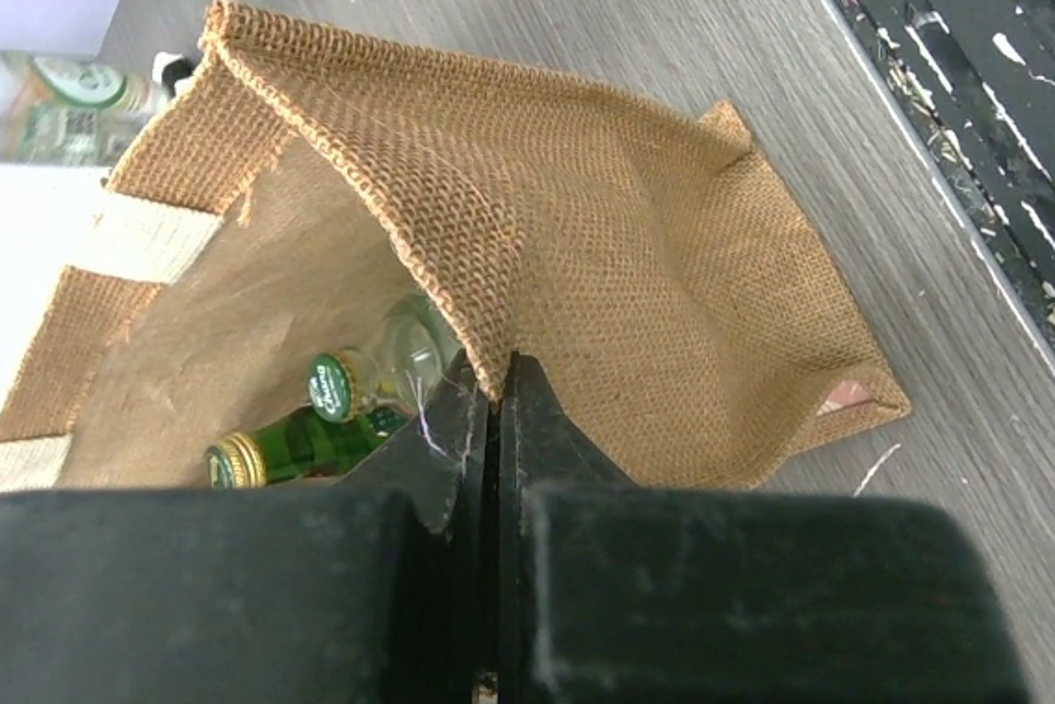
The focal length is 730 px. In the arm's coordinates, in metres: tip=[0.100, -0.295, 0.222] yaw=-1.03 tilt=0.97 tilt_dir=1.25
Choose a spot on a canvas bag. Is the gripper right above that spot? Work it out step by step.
Canvas bag: pixel (652, 262)
Going straight down, the gripper lands at: (581, 338)
Offset right in the image ≈ -0.009 m (measured in the arm's xy plane; from this camera angle, the point appears right of the landing spot)
Offset up in the image ≈ 0.011 m
Image right, in the arm's axes = (cos(yaw), sin(yaw)) = (cos(-1.03), sin(-1.03)) = (0.515, -0.857)
Image up, in the arm's axes = (-sin(yaw), cos(yaw)) = (0.857, 0.515)
Move = offset right × image right + offset up × image up = -0.009 × (0.515, -0.857) + 0.011 × (0.857, 0.515) = (0.005, 0.013) m
Target = tip + move = (0.100, -0.295) + (0.005, 0.013) = (0.105, -0.282) m
Length of the move = √(0.005² + 0.013²) = 0.014 m
Lined up (within 0.02 m)? 0.014 < 0.02, so yes
